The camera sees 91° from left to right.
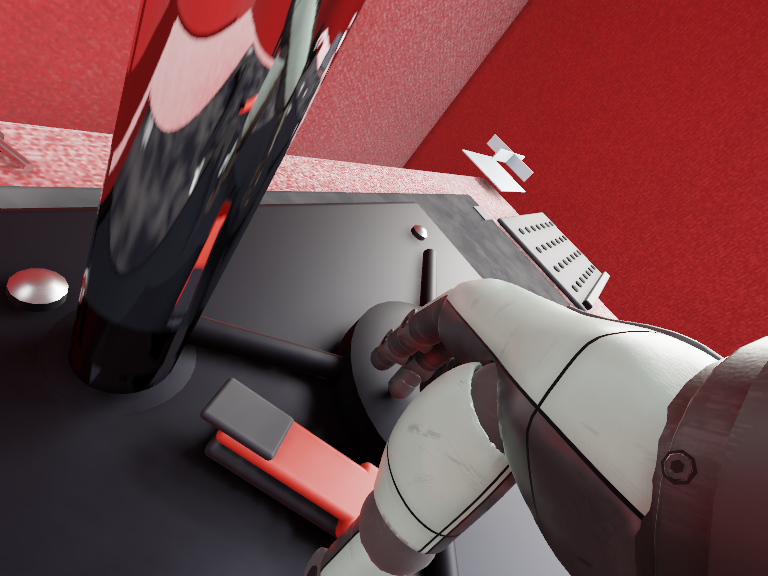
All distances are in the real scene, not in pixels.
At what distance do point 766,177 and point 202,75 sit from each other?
2.163 m

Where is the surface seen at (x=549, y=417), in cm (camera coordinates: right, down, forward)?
(2.8, 2.2, 6.4)

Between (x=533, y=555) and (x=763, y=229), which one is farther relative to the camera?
(x=763, y=229)

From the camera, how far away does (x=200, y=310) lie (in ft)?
0.483

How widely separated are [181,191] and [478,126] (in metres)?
2.277

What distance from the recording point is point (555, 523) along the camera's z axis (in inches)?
2.43

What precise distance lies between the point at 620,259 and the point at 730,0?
107.1 centimetres

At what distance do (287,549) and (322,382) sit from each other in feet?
0.283

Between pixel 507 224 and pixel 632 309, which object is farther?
pixel 632 309

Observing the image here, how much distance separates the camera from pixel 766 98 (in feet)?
4.832

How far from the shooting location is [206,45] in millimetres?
76

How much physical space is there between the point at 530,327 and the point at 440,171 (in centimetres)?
234.5

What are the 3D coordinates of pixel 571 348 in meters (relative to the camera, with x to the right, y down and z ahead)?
(0.035, 0.011, 0.070)

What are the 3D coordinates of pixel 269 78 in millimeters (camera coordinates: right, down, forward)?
(-25, -46, 83)

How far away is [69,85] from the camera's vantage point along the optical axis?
38.13 inches

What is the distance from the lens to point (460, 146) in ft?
7.204

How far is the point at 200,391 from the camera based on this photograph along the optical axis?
18.3cm

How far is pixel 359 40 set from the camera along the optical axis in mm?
1422

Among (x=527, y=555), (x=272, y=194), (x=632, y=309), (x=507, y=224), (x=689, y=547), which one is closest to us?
(x=689, y=547)

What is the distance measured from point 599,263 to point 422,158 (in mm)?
1173

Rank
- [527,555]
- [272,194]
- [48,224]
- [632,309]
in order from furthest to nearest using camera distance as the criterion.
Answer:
[632,309] → [272,194] → [527,555] → [48,224]

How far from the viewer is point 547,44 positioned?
1853mm

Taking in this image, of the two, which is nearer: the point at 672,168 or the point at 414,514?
the point at 414,514
